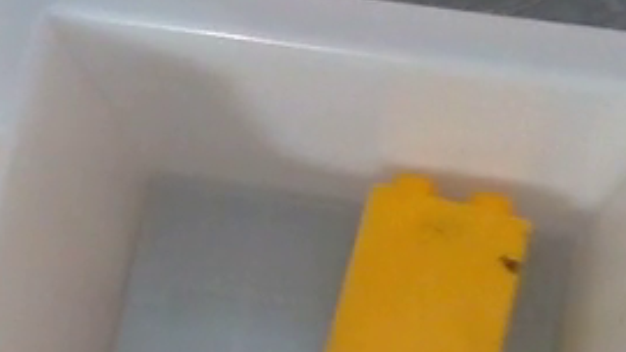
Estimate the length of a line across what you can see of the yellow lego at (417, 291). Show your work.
True size ~ 3.1 cm
Edge pixels: (346, 273), (508, 315)
Size in the image = sqrt((508 - 346)**2 + (315 - 273)**2) = 167 px
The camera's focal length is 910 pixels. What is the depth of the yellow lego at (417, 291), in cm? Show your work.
Depth = focal length * true size / size in the image = 910 * 3.1 / 167 = 16.9 cm
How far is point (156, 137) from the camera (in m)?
0.187
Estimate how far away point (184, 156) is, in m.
0.196
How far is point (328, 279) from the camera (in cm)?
20.9
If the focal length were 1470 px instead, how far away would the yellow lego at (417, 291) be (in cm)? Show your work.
Depth = focal length * true size / size in the image = 1470 * 3.1 / 167 = 27.3 cm
